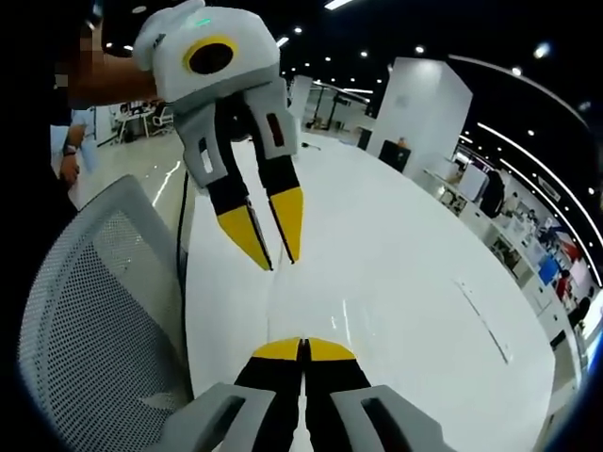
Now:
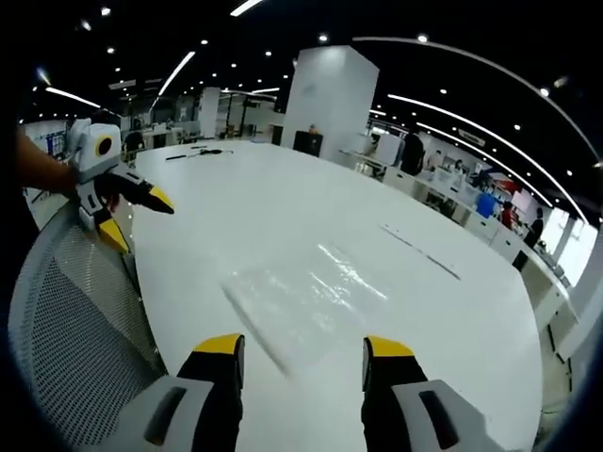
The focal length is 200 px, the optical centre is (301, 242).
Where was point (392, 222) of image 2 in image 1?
[466, 278]
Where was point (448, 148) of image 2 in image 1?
[525, 193]
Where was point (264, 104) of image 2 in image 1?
[355, 104]
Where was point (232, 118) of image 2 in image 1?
[321, 110]
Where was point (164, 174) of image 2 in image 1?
[241, 157]
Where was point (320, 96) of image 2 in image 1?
[413, 109]
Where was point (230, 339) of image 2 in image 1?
on the gripper
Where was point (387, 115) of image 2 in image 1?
[474, 143]
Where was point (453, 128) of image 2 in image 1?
[534, 174]
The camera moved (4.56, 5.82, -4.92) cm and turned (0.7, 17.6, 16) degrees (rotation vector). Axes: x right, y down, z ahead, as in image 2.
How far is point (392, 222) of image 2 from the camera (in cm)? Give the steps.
In image 1: (466, 278)
Lens distortion: too large to triangulate
Estimated depth ~ 59.7 cm
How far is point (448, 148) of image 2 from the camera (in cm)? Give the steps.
In image 1: (525, 193)
Lens distortion: too large to triangulate
Estimated depth ~ 367.6 cm
